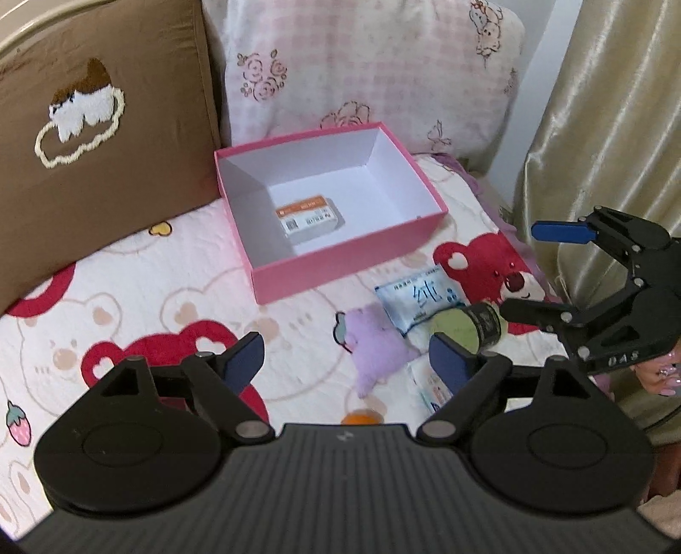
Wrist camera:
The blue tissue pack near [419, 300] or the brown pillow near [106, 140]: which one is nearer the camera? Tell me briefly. The brown pillow, I think.
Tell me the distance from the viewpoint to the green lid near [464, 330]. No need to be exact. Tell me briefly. 389 mm.
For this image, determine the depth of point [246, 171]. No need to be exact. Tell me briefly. Approximately 468 mm.
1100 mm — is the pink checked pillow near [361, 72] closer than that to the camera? yes
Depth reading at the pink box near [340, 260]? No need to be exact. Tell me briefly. Roughly 410 mm from the viewpoint.
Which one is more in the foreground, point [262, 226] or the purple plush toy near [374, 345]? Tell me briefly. That's the purple plush toy near [374, 345].
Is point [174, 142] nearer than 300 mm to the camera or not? no
